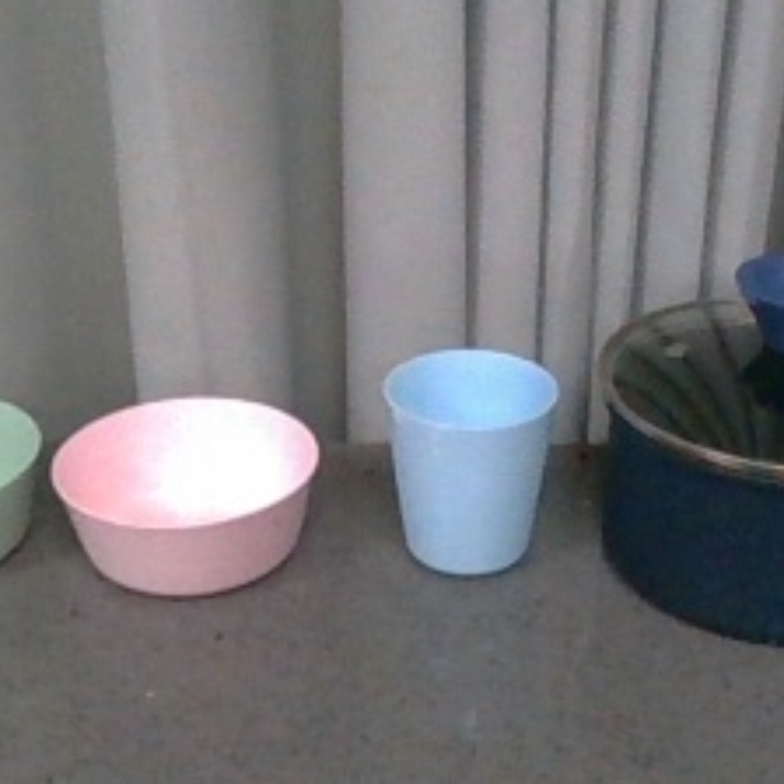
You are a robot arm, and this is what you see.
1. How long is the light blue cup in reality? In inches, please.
4.0 in.
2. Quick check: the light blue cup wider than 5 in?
No.
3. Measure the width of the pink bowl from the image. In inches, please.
4.4 in.
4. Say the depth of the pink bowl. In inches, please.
25.9 in.
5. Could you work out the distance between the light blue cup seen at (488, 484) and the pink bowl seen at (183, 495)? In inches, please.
6.1 in.
